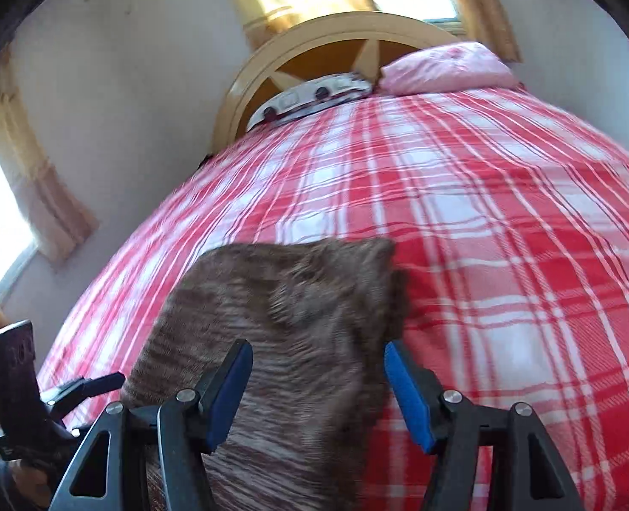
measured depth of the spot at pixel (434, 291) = 17.5 centimetres
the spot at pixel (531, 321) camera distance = 12.2 centimetres
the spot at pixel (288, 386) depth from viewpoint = 13.7 centimetres
